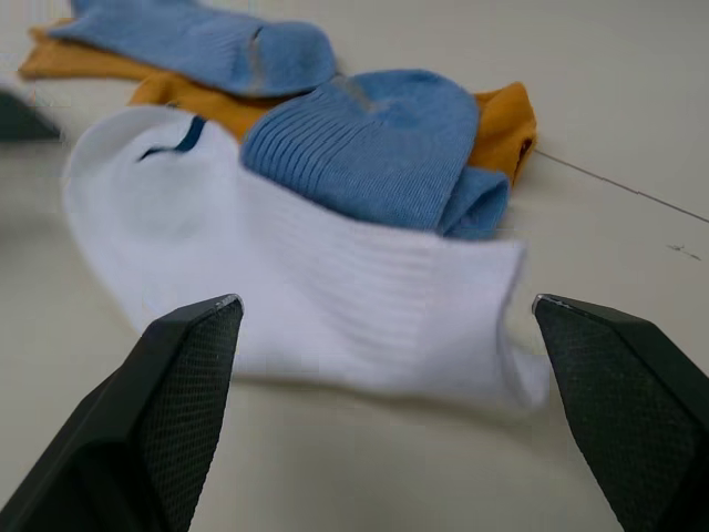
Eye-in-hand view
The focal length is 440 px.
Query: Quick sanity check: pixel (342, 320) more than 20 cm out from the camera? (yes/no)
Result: no
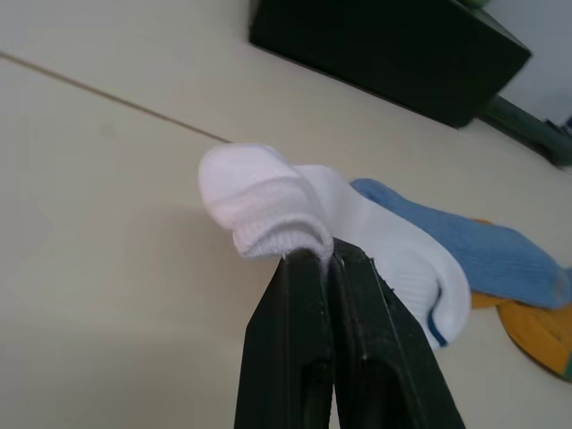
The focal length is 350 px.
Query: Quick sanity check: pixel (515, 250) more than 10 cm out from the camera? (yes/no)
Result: yes
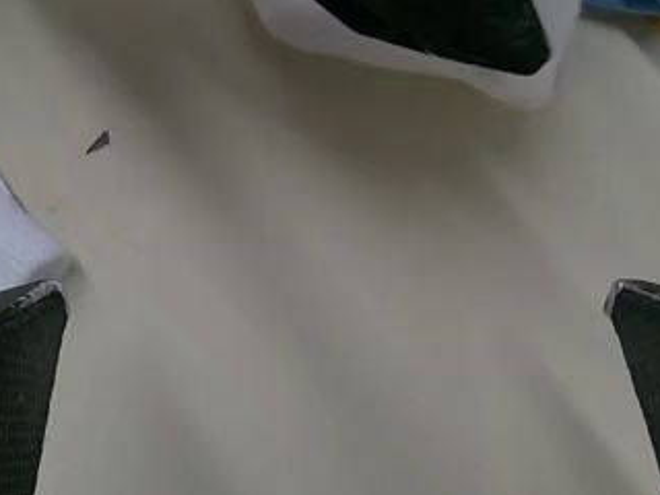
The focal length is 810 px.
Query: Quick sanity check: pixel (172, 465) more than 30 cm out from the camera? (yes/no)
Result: no
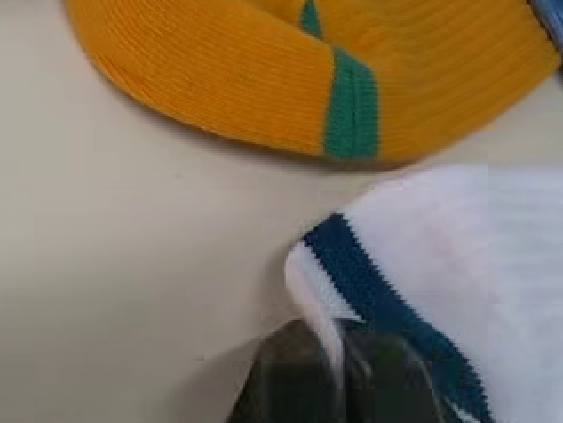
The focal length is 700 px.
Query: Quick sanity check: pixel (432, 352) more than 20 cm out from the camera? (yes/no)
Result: no
